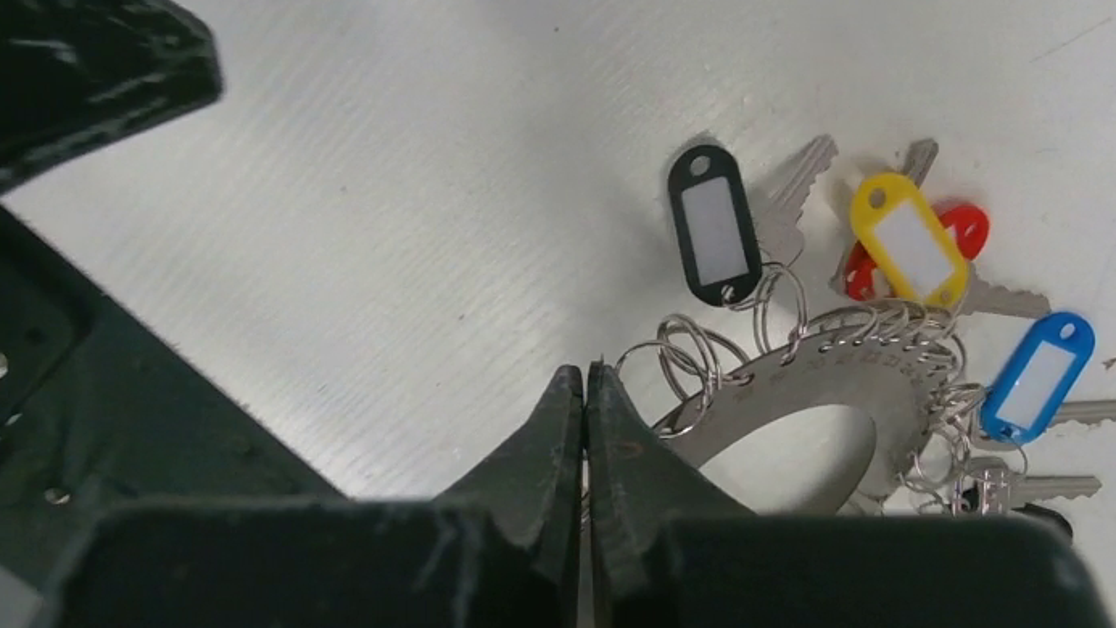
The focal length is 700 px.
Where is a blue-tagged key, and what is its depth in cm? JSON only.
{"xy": [1049, 359], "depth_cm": 22.5}
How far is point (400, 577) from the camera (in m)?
0.03
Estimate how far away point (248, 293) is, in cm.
23.0
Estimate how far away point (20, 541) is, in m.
0.26
